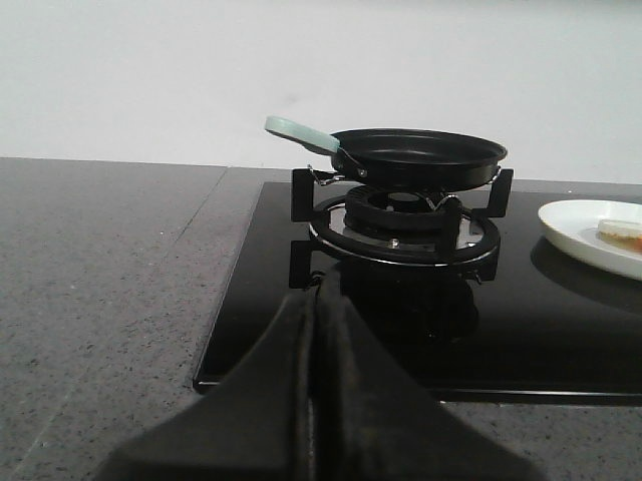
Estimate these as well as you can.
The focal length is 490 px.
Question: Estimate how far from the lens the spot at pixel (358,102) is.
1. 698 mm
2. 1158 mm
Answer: 1

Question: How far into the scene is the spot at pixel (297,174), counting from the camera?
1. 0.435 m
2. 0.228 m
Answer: 1

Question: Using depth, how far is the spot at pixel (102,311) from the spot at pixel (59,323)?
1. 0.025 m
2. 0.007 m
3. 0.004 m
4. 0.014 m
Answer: 1

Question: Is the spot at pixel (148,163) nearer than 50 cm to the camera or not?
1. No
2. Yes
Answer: 1

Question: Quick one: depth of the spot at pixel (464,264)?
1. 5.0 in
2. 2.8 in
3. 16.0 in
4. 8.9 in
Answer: 3

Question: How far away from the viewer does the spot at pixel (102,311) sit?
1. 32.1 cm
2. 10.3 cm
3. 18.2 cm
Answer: 1

